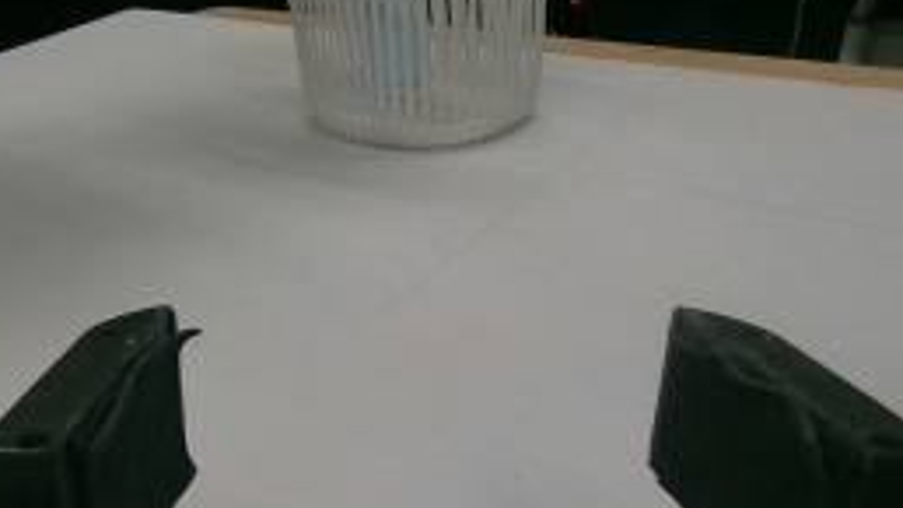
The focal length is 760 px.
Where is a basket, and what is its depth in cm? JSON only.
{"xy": [414, 33], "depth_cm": 32.8}
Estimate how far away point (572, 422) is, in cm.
20.8
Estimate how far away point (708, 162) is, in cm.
32.6
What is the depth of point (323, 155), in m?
0.375
